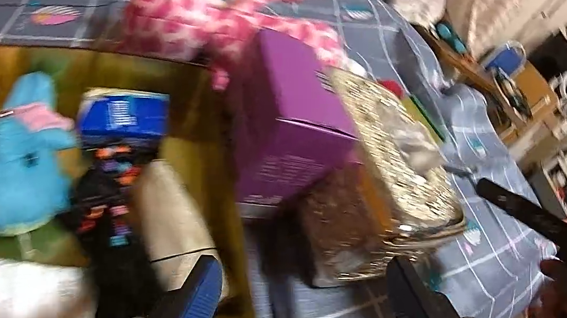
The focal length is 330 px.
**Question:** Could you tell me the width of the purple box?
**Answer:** around 78 millimeters

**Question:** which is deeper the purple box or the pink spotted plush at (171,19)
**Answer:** the pink spotted plush

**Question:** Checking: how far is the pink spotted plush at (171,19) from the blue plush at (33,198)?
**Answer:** around 194 millimeters

